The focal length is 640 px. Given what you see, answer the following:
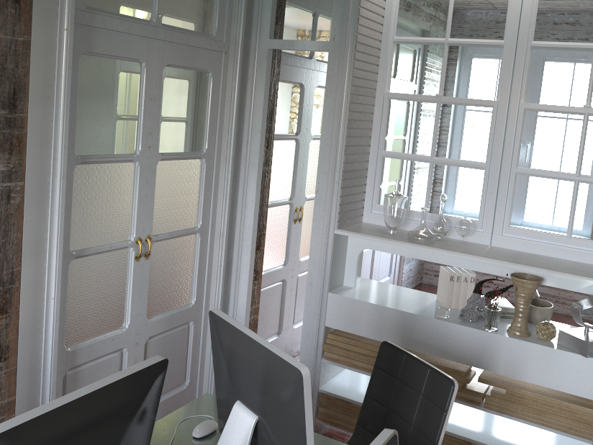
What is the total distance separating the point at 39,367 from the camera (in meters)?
2.65

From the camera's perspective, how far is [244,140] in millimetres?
3591

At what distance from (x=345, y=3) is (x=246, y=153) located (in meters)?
0.99

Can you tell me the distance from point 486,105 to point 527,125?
9.0 inches

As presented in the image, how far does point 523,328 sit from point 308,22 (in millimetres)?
1905

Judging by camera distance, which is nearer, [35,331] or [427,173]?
[35,331]

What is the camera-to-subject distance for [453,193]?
342 centimetres

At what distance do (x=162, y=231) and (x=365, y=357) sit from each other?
48.4 inches

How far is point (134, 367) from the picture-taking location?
148 cm

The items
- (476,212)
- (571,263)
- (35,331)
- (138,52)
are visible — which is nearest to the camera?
(35,331)

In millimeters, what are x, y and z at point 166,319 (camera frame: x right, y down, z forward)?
(-680, 504, 3386)

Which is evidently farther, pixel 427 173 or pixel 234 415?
pixel 427 173

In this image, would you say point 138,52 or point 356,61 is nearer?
point 138,52

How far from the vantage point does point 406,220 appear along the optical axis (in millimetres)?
3544

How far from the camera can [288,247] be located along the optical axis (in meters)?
4.43

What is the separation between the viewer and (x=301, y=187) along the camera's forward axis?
4423 mm

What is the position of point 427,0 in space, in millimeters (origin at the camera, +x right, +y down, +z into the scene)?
(709, -1198, 3360)

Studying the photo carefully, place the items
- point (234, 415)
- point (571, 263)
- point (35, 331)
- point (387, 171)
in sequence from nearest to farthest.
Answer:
1. point (234, 415)
2. point (35, 331)
3. point (571, 263)
4. point (387, 171)

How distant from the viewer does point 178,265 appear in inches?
135

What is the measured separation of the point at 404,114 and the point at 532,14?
2.73ft

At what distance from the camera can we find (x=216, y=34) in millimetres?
3319

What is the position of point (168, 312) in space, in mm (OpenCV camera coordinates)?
(-678, 470, 3412)

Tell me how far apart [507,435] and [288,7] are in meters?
2.50
